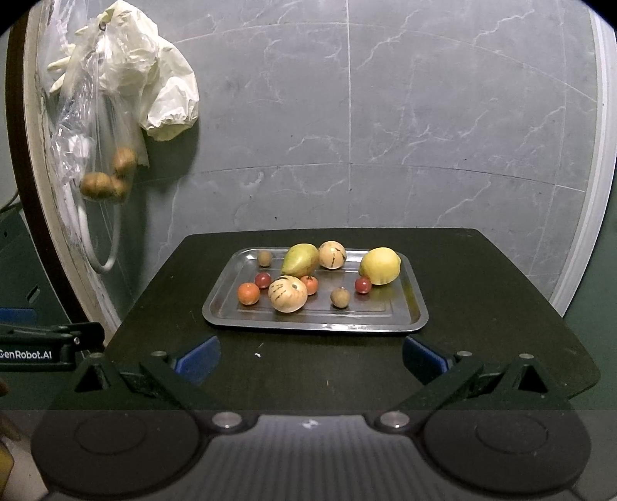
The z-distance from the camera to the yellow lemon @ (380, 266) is 42cm.
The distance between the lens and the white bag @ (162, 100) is 43cm.
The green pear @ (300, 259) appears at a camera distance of 44cm.
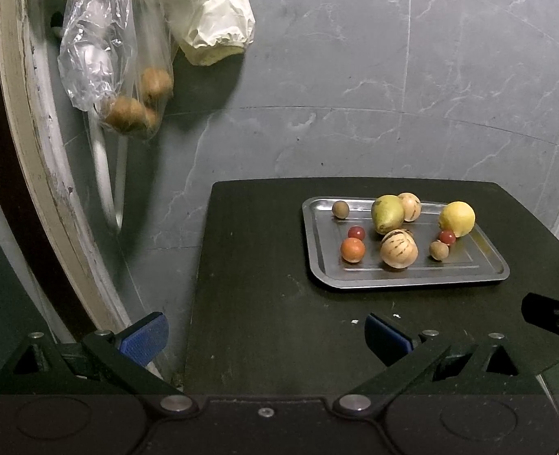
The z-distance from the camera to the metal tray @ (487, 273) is 38cm.
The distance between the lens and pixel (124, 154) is 50cm.
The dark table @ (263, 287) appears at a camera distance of 36cm.
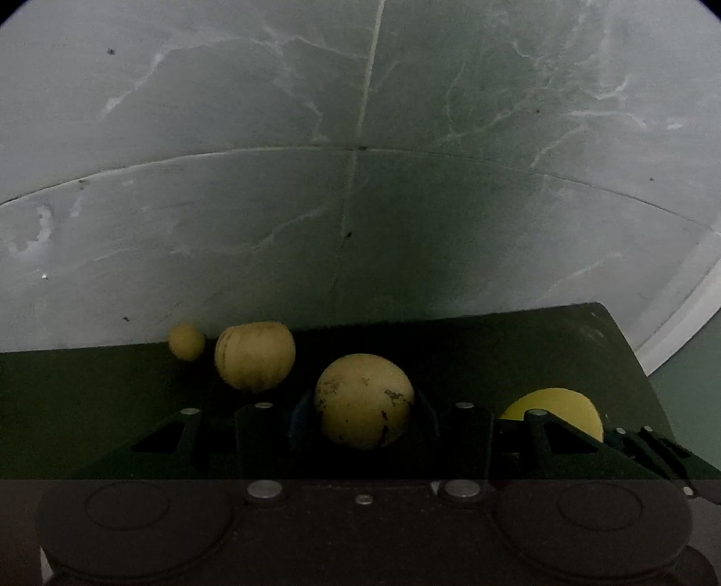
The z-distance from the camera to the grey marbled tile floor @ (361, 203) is 17cm.
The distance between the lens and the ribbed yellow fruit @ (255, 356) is 17cm.
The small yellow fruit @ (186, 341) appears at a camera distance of 18cm.
